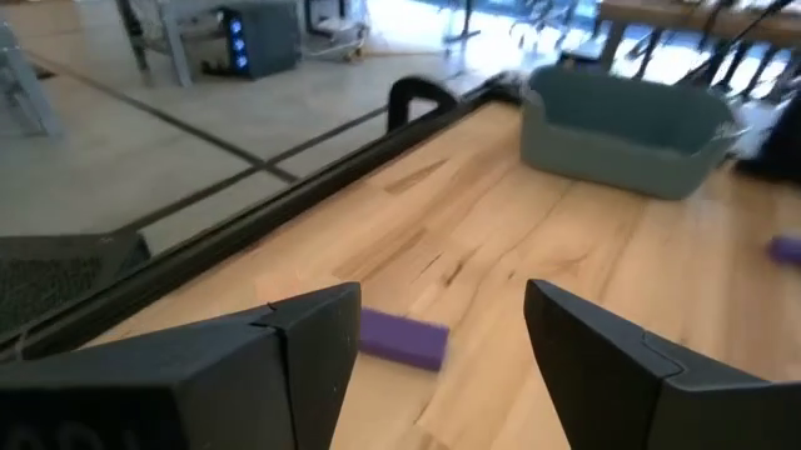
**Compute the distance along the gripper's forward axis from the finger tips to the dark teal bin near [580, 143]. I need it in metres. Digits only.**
0.308

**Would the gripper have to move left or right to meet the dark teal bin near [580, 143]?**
right

